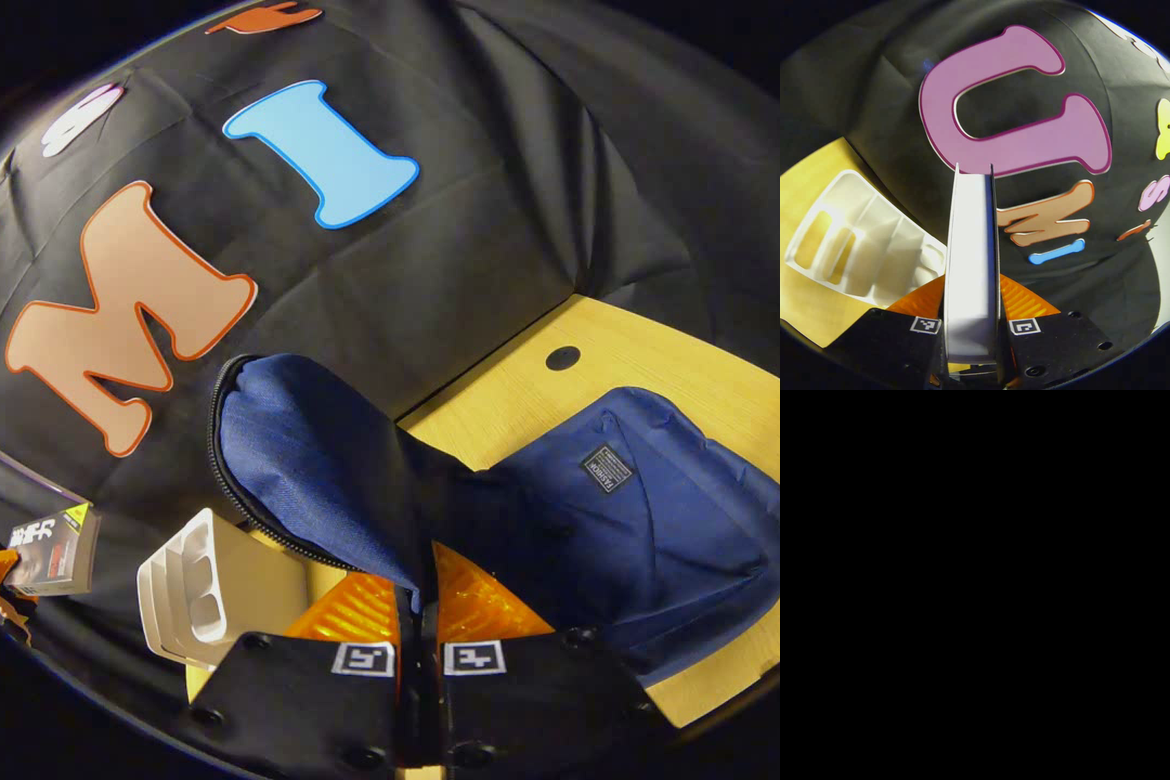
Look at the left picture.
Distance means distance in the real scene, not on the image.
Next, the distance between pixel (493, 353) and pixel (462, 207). 25.4 centimetres.
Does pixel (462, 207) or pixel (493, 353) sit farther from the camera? Pixel (493, 353).
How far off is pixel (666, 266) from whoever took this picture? 41.6 centimetres.
